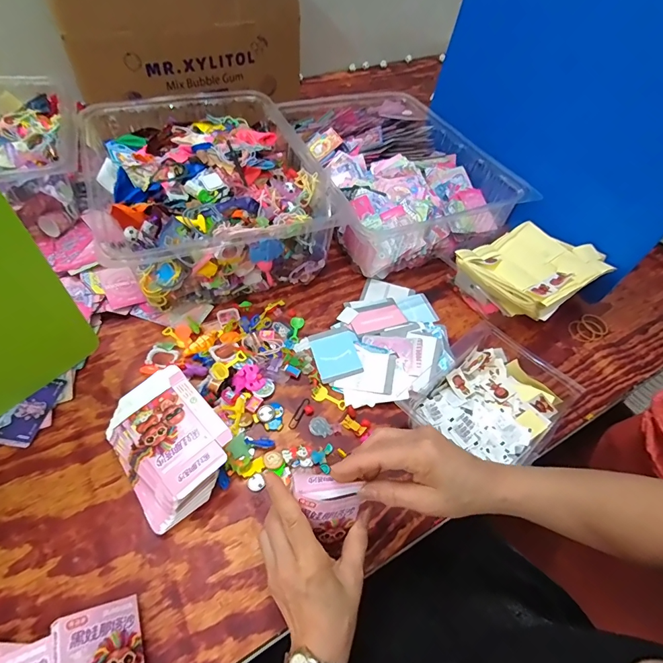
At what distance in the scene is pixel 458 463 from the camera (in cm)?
32.9

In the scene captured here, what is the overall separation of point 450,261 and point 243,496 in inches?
18.85

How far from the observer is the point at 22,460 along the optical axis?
18.30 inches

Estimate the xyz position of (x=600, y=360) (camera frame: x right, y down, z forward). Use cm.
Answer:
(42.5, 4.5, 61.9)

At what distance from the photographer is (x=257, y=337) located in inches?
22.81

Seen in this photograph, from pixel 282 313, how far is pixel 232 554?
340mm

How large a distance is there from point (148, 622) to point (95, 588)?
0.066 metres

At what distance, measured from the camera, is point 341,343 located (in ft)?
1.952

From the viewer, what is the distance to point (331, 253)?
0.732 m

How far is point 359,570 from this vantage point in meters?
0.343

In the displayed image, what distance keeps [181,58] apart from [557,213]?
2.639 ft

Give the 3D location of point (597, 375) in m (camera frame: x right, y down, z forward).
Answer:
(0.407, 0.067, 0.599)

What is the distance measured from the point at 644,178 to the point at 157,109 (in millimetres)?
792

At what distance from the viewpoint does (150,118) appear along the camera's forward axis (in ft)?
2.434

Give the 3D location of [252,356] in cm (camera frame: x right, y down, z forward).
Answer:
(-11.3, 3.6, 56.1)

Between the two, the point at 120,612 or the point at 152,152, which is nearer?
the point at 120,612

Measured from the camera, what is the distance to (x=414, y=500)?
1.099 ft

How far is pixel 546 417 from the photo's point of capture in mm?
503

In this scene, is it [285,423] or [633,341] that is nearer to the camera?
[285,423]

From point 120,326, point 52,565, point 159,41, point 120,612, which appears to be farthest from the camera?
point 159,41

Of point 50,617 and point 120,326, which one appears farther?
point 120,326

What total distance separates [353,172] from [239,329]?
37.4 centimetres

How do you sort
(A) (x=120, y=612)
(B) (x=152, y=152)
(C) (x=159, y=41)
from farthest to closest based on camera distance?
(C) (x=159, y=41) → (B) (x=152, y=152) → (A) (x=120, y=612)
